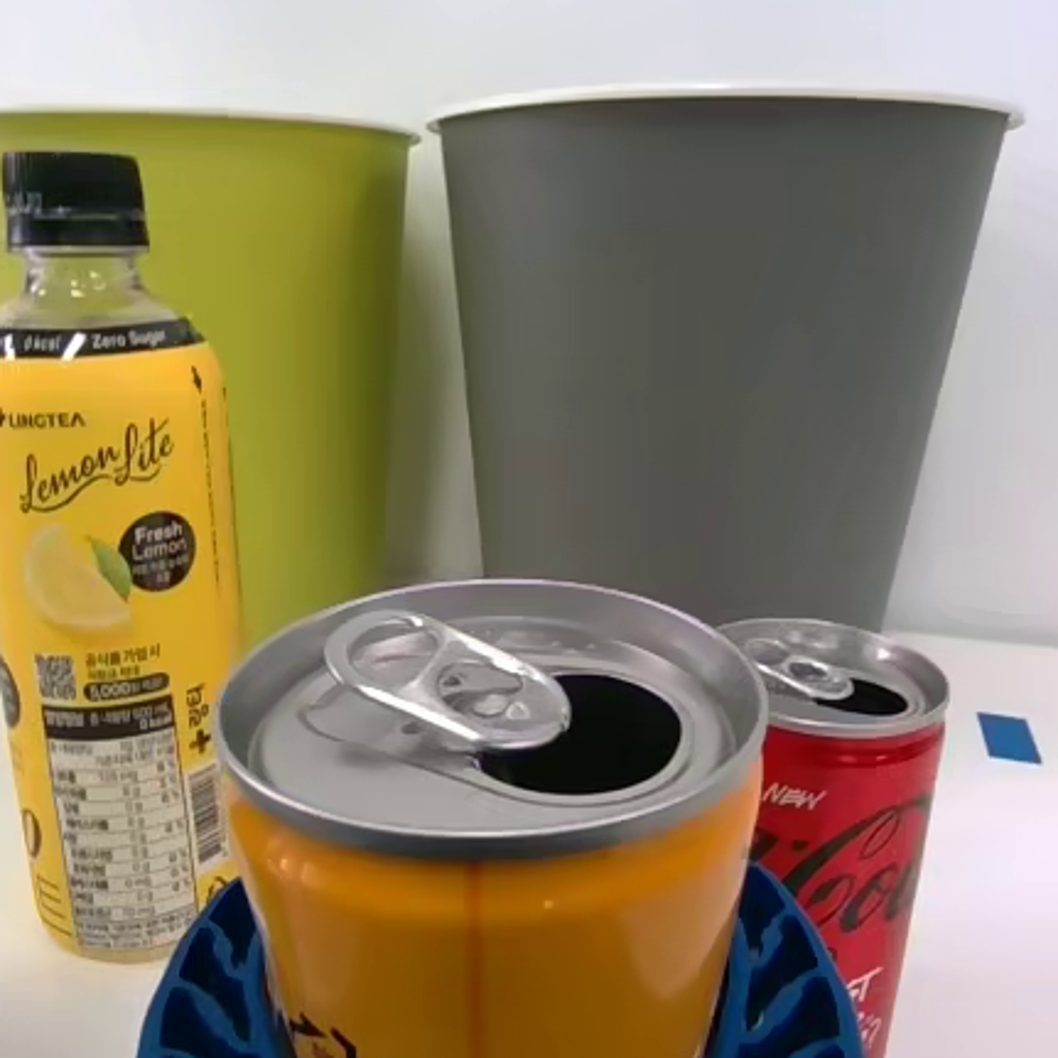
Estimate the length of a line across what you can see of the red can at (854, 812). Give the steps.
Actual size ≈ 9.9 cm
Endpoints: (832, 624), (883, 1055)
Size in the image = √((883 - 832)² + (1055 - 624)²) = 434 px
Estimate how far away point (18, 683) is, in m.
0.238
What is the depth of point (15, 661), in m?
0.236
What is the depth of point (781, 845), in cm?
18.9
